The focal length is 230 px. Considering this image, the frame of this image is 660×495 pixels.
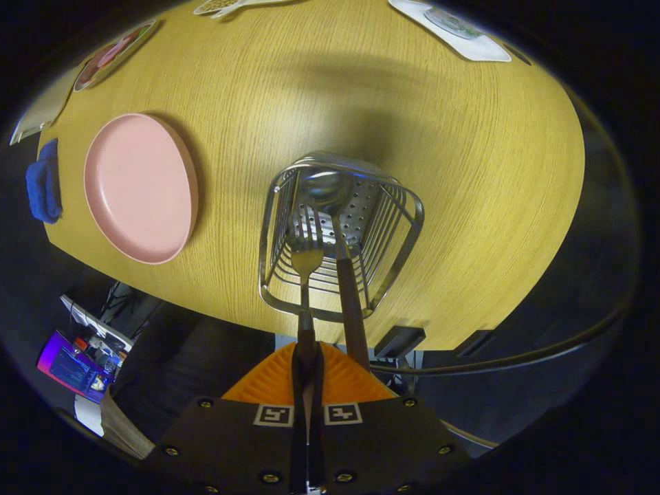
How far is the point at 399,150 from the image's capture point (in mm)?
176

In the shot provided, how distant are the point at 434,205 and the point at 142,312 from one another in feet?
5.366

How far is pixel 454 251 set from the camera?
22.4 cm

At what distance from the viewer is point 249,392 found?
73mm

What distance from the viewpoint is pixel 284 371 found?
0.315 ft

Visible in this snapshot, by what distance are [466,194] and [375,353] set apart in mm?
282

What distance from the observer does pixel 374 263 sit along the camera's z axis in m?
0.238

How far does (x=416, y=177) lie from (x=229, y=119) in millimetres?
183

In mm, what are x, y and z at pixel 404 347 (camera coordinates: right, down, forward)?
(116, 170, 296)

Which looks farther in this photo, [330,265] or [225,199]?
[330,265]

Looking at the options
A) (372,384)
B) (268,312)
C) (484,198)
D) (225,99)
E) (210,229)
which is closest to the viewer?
(372,384)

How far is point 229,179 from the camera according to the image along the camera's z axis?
194mm

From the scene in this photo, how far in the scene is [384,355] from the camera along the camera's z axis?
0.308 metres

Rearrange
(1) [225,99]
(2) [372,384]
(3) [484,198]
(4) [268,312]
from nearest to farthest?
(2) [372,384], (1) [225,99], (3) [484,198], (4) [268,312]

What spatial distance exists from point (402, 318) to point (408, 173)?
209 millimetres

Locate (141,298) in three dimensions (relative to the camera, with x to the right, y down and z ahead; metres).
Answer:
(-1.246, 0.383, 1.082)

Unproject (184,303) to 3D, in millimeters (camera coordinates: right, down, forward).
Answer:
(-227, 100, 291)

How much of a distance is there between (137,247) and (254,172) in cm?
20.7

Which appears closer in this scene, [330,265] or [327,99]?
[327,99]

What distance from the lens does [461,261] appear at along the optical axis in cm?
23.1

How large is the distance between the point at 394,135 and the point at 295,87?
100 mm

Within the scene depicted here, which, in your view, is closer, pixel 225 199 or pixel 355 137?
pixel 355 137

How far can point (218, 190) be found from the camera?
0.655 feet
